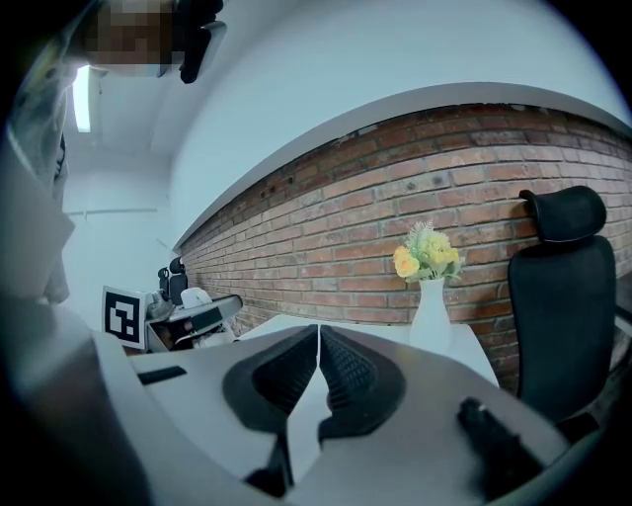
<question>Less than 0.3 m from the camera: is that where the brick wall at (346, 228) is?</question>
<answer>No.</answer>
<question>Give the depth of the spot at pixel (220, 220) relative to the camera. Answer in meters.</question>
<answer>It's roughly 1.028 m from the lens.</answer>
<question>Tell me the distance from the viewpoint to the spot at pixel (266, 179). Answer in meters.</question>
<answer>About 0.716 m from the camera.</answer>
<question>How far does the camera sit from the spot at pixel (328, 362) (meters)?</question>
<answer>That's 0.090 m.</answer>
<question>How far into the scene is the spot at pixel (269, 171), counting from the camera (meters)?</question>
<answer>Its depth is about 0.610 m.</answer>
